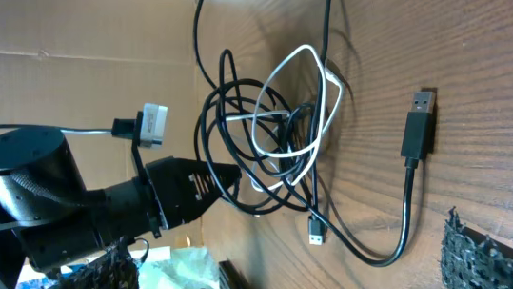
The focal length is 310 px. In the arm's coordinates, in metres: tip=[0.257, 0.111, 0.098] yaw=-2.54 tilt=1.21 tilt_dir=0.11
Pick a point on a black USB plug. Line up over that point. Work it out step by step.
Black USB plug: at (420, 117)
Going straight down, the gripper lands at: (509, 229)
Error right in the image ~ -0.040 m
Error up in the image ~ 0.054 m
Image right, in the arm's axes = (cos(yaw), sin(yaw)) = (cos(-2.54), sin(-2.54)) = (-0.824, -0.566)
Image up, in the arm's axes = (-sin(yaw), cos(yaw)) = (0.566, -0.824)
Move = error right * image right + error up * image up = -0.040 * (-0.824, -0.566) + 0.054 * (0.566, -0.824) = (0.064, -0.022) m
New position = tip + move = (0.257, 0.111) + (0.064, -0.022) = (0.321, 0.089) m
Length of the move = sqrt(0.064**2 + (-0.022)**2) = 0.068 m
Lined up to begin with (within 0.02 m)? 0.068 >= 0.02, so no
